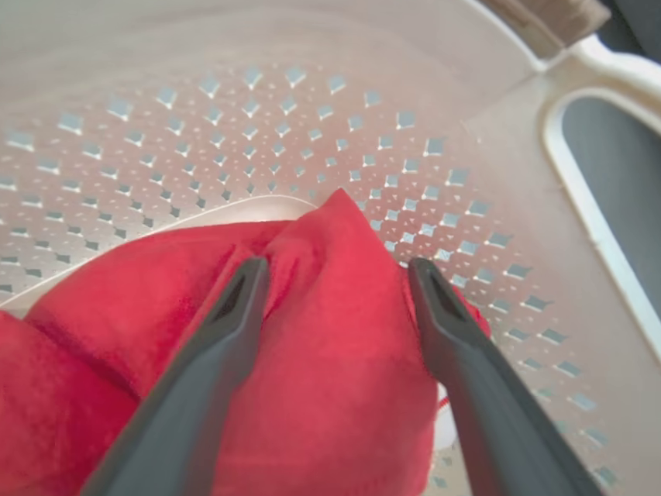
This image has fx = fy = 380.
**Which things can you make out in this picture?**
A red cloth, a pale perforated plastic basket and two dark gripper fingers are in view.

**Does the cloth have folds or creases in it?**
Yes, it's creased and folded

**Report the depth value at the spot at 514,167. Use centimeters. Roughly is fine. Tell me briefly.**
From the lens, the spot at 514,167 is about 9 centimeters away.

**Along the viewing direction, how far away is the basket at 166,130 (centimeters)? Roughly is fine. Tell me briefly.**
Looking through the camera, the basket at 166,130 is about 12 centimeters away.

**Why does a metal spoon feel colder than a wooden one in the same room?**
Metal conducts heat away from your hand faster than wood does.

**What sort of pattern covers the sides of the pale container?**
Rows of small diamond-shaped holes

